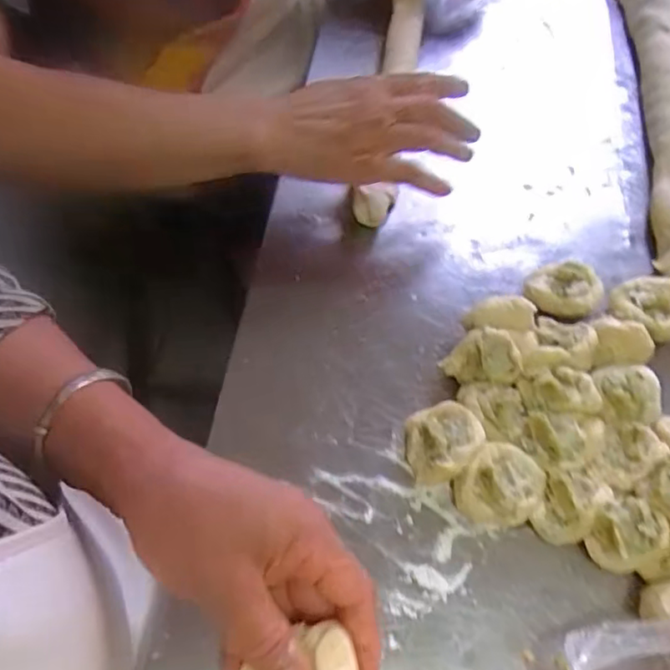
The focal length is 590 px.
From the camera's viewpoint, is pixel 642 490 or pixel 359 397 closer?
pixel 642 490

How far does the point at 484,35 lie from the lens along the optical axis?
603 mm

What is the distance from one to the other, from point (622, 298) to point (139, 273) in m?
0.58

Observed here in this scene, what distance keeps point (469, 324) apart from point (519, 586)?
0.547 ft

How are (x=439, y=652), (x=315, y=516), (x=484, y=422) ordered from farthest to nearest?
(x=484, y=422) > (x=439, y=652) > (x=315, y=516)

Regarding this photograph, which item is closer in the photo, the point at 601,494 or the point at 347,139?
the point at 601,494

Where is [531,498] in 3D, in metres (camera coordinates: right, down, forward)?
(0.119, 0.098, 0.357)

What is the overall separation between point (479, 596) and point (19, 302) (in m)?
0.31

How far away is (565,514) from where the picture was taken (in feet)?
1.16

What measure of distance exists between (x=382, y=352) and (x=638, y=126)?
1.099ft

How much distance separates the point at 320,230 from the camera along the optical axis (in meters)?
0.50

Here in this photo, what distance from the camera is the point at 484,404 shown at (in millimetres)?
378

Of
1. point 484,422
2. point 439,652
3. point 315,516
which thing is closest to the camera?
point 315,516

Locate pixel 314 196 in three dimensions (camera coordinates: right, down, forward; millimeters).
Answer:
(-17, -117, 500)

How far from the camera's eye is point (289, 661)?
0.26 m

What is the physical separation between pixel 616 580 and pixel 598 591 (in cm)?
1.3

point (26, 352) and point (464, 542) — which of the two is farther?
point (464, 542)

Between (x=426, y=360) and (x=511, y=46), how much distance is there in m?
0.36

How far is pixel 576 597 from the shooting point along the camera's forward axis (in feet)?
1.16

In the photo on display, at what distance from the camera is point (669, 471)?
1.132ft

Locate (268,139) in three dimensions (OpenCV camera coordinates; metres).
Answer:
(-0.044, -0.130, 0.390)

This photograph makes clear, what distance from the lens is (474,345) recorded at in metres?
0.39

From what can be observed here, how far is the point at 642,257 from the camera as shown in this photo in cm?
46.8
